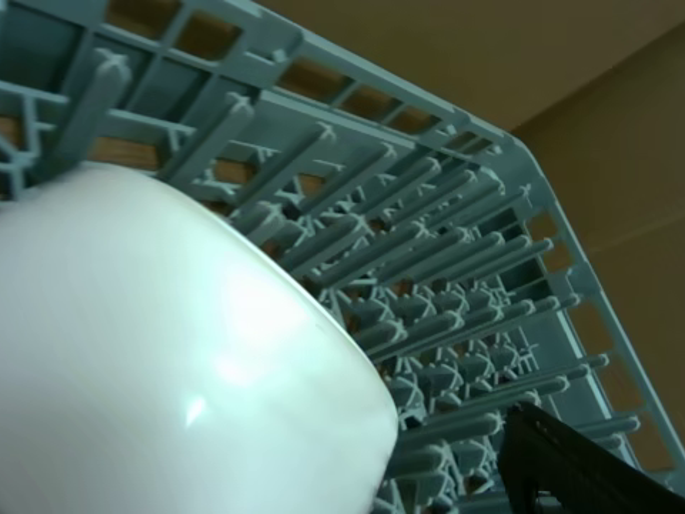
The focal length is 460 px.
Camera distance of the point at 627,209? Tell me briefly.
Roughly 56.7 cm.
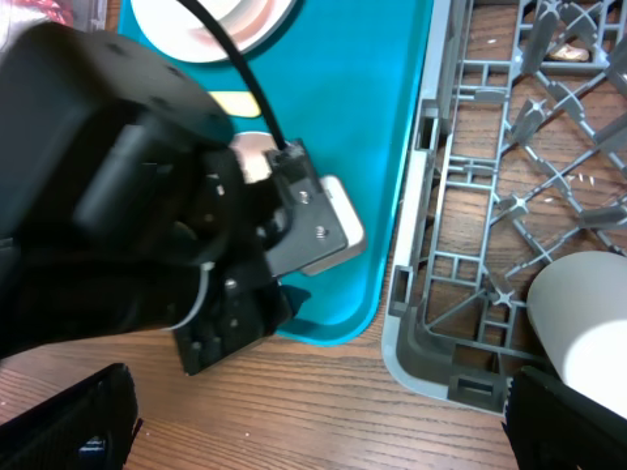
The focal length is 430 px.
Camera distance of the point at 549,430? Tell me briefly.
Roughly 7.8 cm.
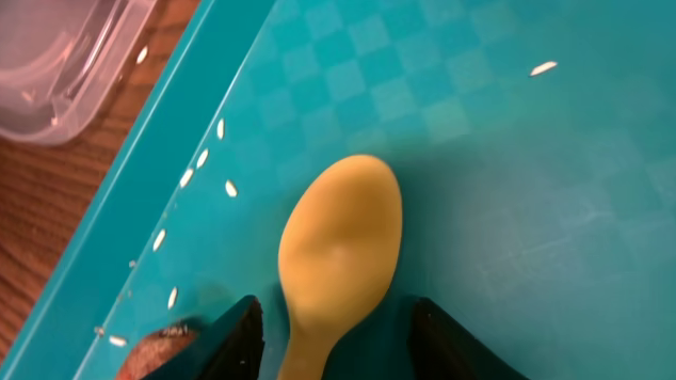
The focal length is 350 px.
Camera distance of the point at 273,152? Tell me briefly.
Roughly 11.7 cm.
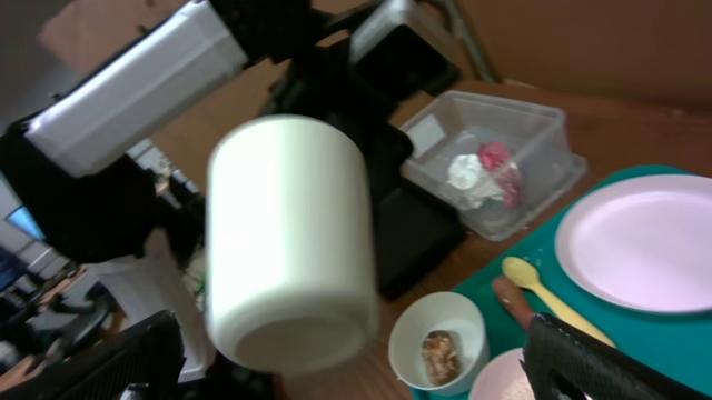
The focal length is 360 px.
Camera distance of the point at 28,41? Tell me briefly.
Roughly 258.4 cm.
